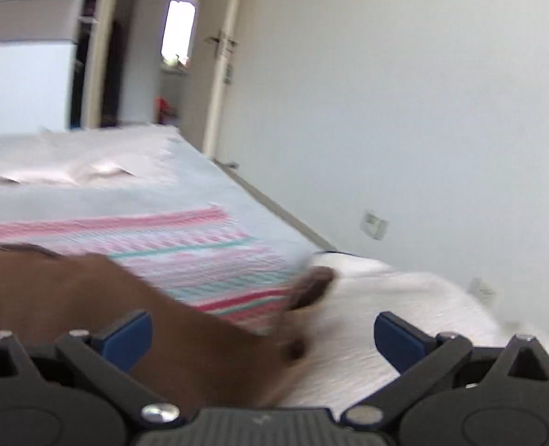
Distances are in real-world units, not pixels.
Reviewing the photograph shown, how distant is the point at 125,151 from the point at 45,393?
880mm

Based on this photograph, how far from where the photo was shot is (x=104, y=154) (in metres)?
0.782

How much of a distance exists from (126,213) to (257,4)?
1.508 m

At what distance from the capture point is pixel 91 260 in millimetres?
363

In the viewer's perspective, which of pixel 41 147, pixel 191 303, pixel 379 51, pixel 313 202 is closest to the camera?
pixel 191 303

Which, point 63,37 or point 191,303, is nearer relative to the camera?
point 191,303

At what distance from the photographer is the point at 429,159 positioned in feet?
3.247

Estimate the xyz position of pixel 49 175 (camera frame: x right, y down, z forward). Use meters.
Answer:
(-0.508, -0.114, 0.663)

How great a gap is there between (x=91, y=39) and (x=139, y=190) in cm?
149.0

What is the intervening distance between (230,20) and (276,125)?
0.729 meters

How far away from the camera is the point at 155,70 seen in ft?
10.323

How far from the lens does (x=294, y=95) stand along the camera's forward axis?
1454 mm

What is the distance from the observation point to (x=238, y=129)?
1.841 m

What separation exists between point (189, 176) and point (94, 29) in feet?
4.774

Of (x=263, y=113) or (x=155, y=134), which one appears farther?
(x=263, y=113)

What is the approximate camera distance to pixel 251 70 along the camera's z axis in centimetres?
167.9

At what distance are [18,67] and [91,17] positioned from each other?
0.502 m

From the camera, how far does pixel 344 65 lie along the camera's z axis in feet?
3.959

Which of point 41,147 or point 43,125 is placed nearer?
point 41,147

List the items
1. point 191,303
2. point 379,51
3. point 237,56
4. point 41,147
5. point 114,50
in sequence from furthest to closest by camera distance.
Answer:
1. point 114,50
2. point 237,56
3. point 379,51
4. point 41,147
5. point 191,303

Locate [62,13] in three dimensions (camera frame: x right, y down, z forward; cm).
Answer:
(-115.6, -118.8, 139.8)

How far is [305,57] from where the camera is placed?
136.9 centimetres

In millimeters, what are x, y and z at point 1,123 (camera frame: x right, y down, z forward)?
(-1550, -594, 1472)
